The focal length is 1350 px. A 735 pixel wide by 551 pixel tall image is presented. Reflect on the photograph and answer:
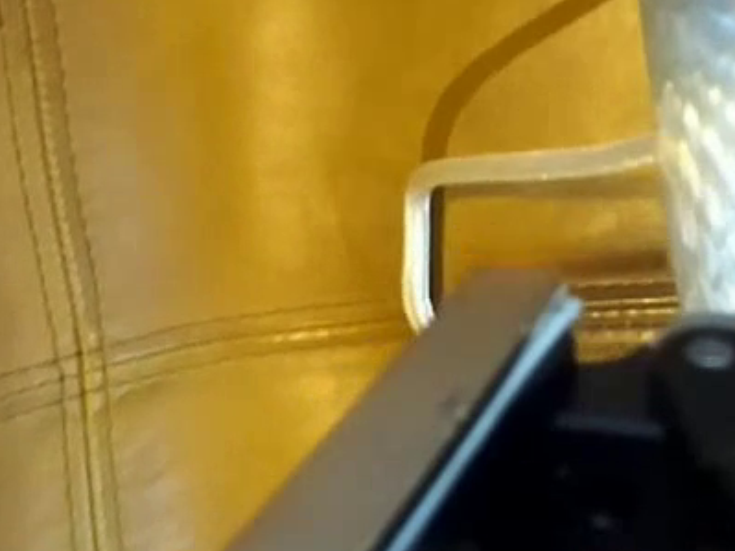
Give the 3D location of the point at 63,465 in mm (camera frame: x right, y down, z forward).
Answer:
(-79, 50, 399)

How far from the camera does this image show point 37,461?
1.291 ft

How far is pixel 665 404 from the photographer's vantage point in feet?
0.39

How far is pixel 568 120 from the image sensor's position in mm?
361

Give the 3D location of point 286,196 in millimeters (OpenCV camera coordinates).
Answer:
(-21, -22, 385)

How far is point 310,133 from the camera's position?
14.93 inches

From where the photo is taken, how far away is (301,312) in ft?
1.29

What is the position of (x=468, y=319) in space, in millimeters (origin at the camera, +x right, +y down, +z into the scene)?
(10, 4, 135)

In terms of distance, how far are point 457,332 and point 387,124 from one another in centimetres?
24.5

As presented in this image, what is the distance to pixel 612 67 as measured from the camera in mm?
354

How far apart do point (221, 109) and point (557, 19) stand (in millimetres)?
94

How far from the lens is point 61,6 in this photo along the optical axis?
0.37 m

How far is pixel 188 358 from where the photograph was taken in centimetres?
40.1

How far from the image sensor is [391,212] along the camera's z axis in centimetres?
38.0

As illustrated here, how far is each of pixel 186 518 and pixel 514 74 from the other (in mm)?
158

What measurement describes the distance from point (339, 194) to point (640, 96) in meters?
0.09

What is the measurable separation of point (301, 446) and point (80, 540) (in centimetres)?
6.3

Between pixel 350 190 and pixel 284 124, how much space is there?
2.5 centimetres
